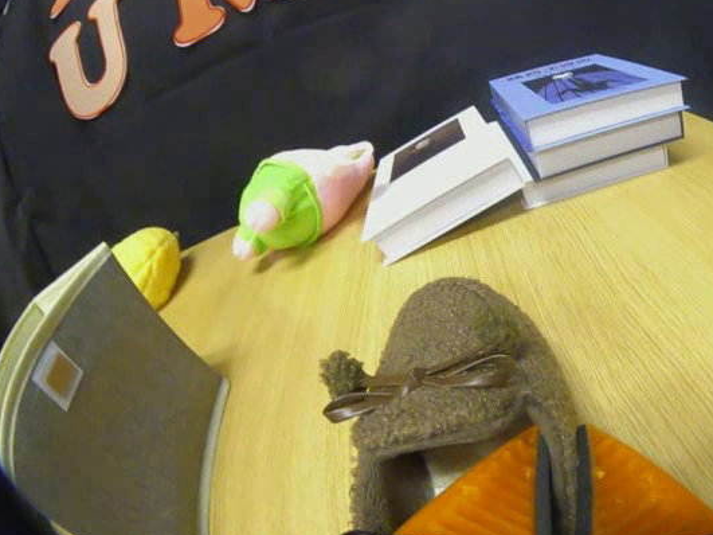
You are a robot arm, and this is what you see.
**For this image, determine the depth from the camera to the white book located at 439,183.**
Around 409mm.

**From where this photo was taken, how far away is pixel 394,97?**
Around 734mm.

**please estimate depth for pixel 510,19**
Around 618mm.

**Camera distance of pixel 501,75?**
Around 683mm.

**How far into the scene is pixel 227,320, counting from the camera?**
Around 503mm.

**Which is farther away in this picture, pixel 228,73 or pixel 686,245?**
Pixel 228,73.

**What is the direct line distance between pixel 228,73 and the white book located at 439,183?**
Around 573mm.

